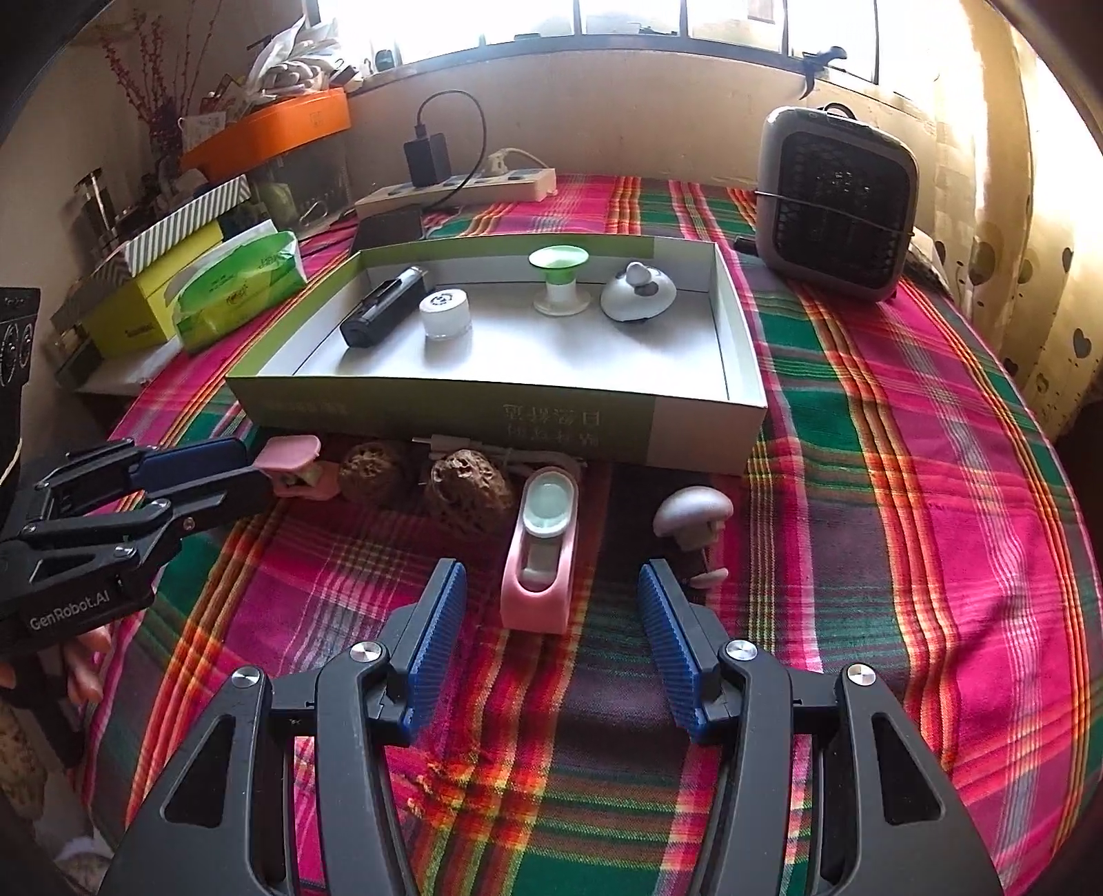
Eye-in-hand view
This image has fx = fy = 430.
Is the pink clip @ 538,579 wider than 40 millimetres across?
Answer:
no
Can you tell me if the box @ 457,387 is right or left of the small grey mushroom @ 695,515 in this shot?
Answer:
left
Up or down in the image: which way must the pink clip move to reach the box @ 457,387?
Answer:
up
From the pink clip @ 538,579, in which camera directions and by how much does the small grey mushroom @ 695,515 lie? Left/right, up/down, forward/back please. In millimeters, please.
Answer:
right: 45 millimetres, up: 17 millimetres, forward: 5 millimetres
